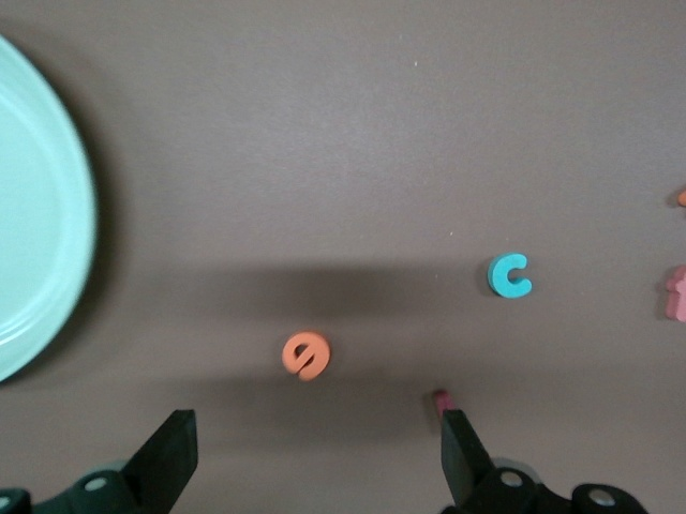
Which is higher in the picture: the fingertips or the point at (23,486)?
the fingertips

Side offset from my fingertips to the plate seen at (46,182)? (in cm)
left 14.4 cm

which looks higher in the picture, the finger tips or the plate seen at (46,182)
the plate seen at (46,182)

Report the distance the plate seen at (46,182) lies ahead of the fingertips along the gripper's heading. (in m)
~0.056 m

